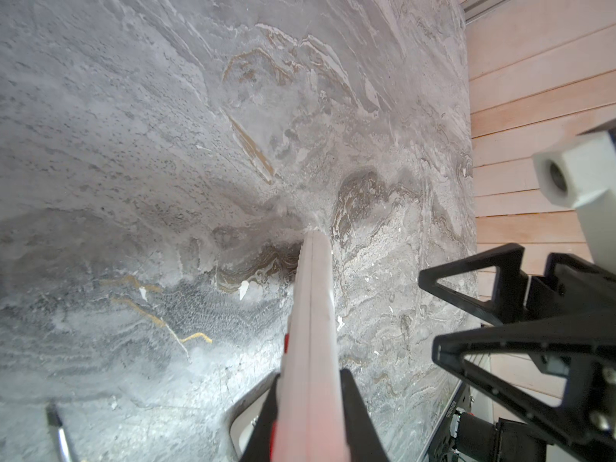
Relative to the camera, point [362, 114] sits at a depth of 293 mm.
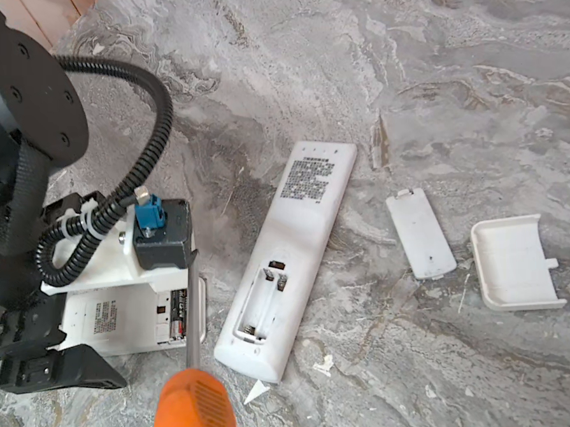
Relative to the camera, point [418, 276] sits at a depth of 304 mm.
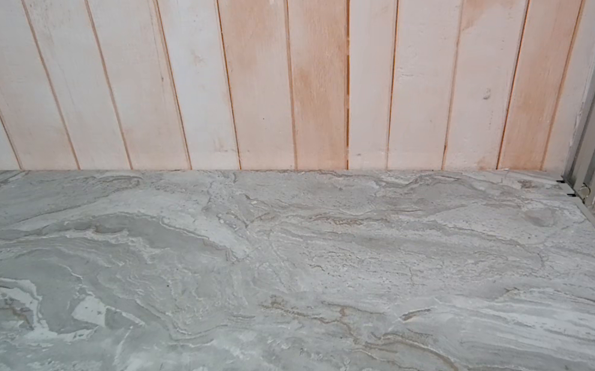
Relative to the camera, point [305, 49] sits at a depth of 459 mm.
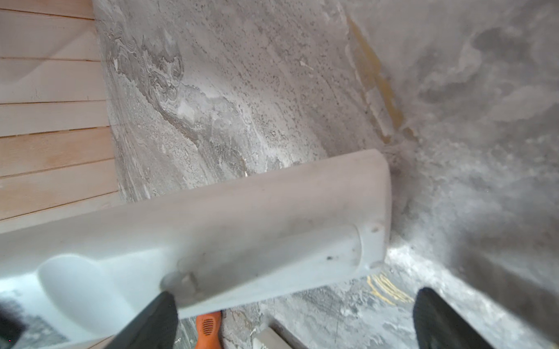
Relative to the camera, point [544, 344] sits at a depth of 85 mm.
